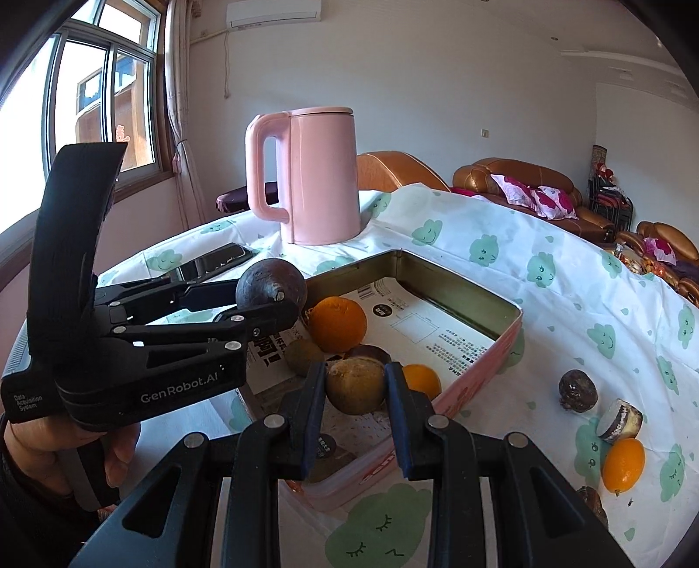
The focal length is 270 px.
distant one of the kiwi @ x=303, y=356, the brownish-yellow round fruit @ x=356, y=384:
the kiwi
range the brownish-yellow round fruit @ x=356, y=384 to the kiwi @ x=303, y=356:
3.3 inches
range to the surface at x=368, y=426:
6.3 inches
